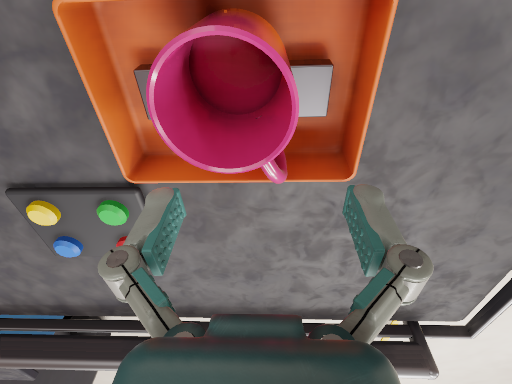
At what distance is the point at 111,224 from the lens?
0.34 meters

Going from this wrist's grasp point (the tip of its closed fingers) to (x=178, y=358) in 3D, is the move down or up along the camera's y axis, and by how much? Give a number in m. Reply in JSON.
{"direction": "down", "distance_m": 0.030}

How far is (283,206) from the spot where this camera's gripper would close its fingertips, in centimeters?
23.1

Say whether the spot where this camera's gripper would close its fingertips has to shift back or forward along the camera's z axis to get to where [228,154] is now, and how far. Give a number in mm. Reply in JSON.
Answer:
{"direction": "forward", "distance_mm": 74}

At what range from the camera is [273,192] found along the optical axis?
1.094 feet

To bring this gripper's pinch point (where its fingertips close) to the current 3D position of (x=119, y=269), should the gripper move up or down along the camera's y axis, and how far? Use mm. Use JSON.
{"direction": "down", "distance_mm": 21}

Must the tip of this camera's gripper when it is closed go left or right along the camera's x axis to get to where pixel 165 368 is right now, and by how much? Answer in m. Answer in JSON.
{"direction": "left", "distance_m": 0.020}

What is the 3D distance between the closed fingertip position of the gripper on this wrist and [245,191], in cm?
21.5

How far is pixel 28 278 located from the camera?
476 mm

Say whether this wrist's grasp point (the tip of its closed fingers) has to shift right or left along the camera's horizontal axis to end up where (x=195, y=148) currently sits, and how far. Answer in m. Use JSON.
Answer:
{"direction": "left", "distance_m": 0.044}

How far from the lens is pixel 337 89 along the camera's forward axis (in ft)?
0.82

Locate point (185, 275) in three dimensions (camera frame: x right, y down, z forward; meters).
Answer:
(-0.117, 0.138, 0.454)

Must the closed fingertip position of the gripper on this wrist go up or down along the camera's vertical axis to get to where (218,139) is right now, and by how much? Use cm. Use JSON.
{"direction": "up", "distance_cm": 4.2}

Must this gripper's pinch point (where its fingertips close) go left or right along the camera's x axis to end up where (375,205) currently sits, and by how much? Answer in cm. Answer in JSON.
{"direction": "right", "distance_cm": 4.1}

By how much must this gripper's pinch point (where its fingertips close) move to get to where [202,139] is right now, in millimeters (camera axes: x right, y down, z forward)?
(-41, -41, 78)

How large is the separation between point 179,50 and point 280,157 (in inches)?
4.17

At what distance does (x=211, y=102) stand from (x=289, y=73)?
0.11 m

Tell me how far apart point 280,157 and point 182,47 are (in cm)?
10.6

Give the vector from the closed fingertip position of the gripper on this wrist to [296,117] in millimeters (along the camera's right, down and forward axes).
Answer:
(20, -45, 36)

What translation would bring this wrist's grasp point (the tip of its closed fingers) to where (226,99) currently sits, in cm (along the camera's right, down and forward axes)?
(-2.8, -8.2, 11.3)
